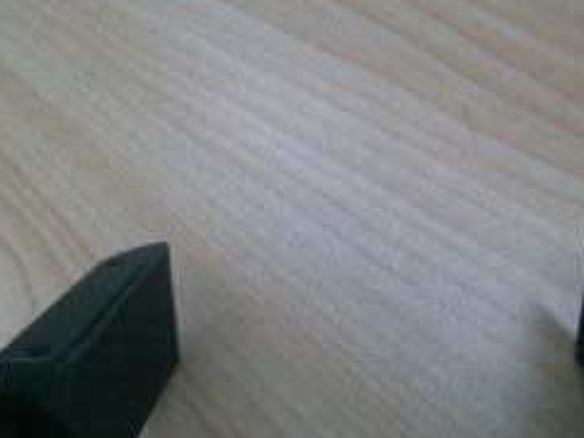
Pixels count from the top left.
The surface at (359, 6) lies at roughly 154 mm from the camera.
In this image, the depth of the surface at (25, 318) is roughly 109 mm.
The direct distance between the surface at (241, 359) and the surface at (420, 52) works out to 96 mm.
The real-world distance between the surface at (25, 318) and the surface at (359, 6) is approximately 120 mm.
